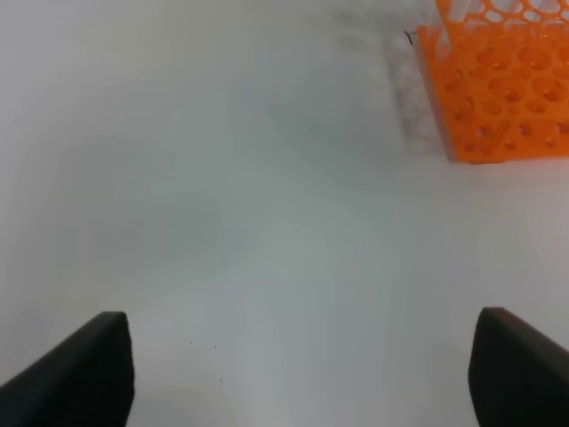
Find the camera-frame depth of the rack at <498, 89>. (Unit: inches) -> Approximately 16 in.
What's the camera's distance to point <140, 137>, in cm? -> I'd estimate 46 cm.
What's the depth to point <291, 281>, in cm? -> Its depth is about 40 cm.
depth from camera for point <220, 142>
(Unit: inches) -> The camera is 18 in from point <220, 142>.
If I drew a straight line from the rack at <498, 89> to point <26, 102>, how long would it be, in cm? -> ~39 cm
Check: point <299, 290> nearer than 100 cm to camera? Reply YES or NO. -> YES
